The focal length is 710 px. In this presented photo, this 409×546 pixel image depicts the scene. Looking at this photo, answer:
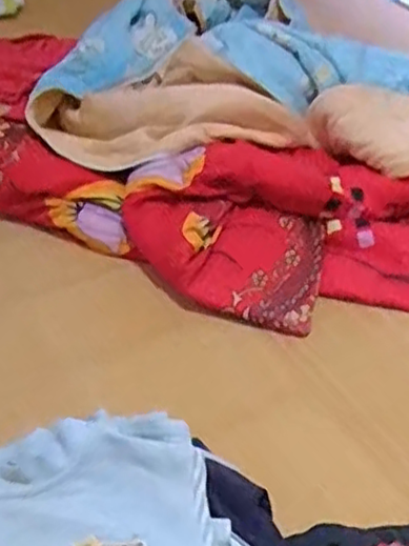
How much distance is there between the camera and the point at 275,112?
105.4cm

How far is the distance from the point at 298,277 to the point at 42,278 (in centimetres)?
34.1

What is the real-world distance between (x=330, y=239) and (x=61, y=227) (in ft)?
1.215

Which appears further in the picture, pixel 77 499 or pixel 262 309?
pixel 262 309

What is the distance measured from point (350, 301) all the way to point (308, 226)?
0.121 meters

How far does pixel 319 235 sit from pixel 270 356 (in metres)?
0.202

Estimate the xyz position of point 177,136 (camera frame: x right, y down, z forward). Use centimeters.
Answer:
(-4.1, -19.0, 102.7)

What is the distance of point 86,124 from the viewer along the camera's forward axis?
1037 millimetres

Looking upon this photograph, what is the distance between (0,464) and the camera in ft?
1.809

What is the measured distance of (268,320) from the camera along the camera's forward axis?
0.893m

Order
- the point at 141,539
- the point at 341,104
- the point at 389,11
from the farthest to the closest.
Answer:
the point at 389,11 → the point at 341,104 → the point at 141,539

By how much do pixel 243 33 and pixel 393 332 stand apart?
485 mm

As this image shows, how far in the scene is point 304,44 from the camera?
1082 millimetres

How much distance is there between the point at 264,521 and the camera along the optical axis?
0.593 meters

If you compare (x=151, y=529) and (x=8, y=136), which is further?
(x=8, y=136)

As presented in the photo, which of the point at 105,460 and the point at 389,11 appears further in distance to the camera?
the point at 389,11

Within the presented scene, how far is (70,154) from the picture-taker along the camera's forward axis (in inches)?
41.17

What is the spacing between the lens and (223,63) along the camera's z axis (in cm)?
106.4

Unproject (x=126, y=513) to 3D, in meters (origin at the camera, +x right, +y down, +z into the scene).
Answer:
(-0.059, 0.187, 0.531)

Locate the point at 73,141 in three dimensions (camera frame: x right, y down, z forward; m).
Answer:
(-0.194, -0.192, 1.052)

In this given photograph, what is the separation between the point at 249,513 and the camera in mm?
591

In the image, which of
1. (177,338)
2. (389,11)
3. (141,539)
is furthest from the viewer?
(389,11)

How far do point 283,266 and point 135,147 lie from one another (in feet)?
0.940
